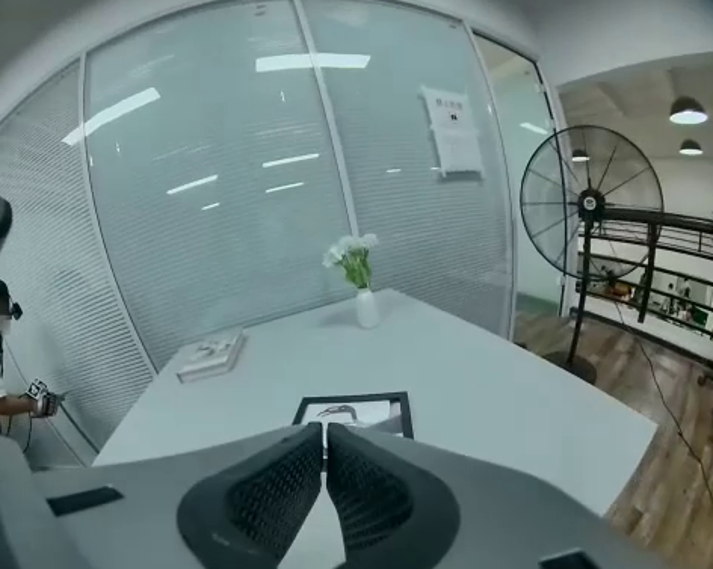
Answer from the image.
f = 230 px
Estimate depth: the spot at pixel column 411, row 116. (in cm) -> Along the camera's viewing axis, the spot at pixel column 411, row 116 is 103.2 centimeters out.
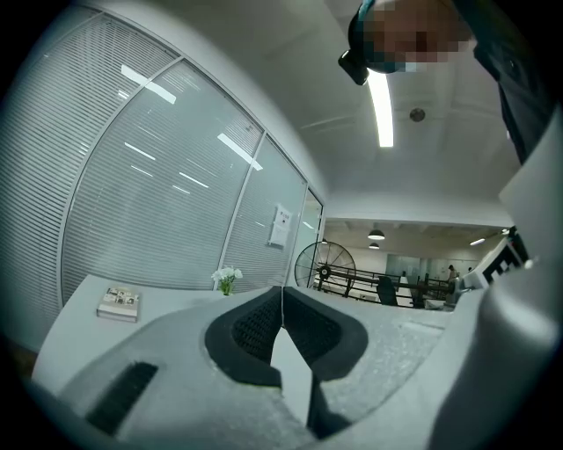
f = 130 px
Estimate depth: the spot at pixel column 391, row 130. (in cm) -> Along the camera's viewing axis, the spot at pixel column 391, row 130 is 120.1 centimeters out.
